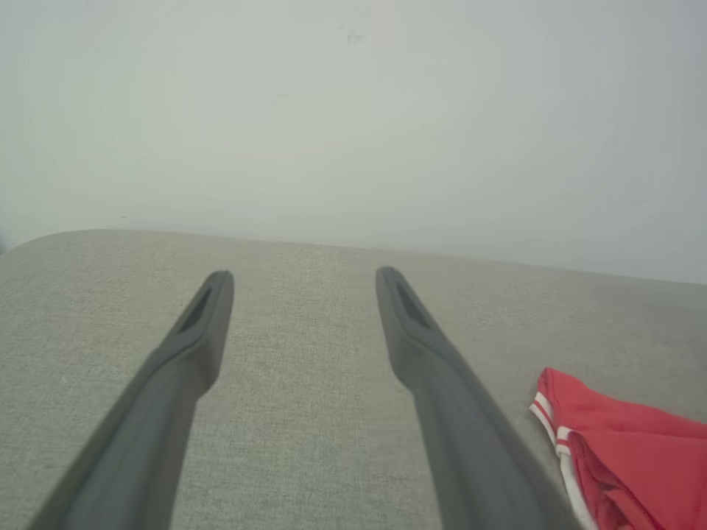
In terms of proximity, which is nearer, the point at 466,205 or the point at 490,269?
the point at 490,269

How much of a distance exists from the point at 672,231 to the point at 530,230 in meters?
0.27

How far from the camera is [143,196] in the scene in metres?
0.62

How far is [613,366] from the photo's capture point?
0.32 meters

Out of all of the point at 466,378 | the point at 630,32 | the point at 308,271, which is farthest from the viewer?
the point at 630,32

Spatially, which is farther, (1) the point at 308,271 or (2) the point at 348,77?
(2) the point at 348,77

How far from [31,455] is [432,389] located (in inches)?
9.60

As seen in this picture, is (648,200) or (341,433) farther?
(648,200)

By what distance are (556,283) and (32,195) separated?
2.852 ft

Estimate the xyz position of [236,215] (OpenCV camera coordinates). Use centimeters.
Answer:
(-21.2, -9.1, 64.2)

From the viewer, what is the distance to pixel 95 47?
49.6cm

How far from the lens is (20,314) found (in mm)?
282

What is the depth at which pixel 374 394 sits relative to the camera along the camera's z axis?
0.26 metres

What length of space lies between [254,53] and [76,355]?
0.47m

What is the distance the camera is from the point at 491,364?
305mm

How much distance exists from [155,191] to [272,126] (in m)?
0.24

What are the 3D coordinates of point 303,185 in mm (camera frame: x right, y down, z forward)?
(-86, -140, 619)

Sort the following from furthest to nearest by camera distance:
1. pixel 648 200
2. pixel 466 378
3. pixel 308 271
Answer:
1. pixel 648 200
2. pixel 308 271
3. pixel 466 378

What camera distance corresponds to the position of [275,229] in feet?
2.16

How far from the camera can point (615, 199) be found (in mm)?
665

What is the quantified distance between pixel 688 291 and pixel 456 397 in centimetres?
59.5

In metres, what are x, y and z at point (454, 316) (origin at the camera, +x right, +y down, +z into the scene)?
(0.095, 0.049, 0.355)

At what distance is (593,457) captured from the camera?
8.93 inches
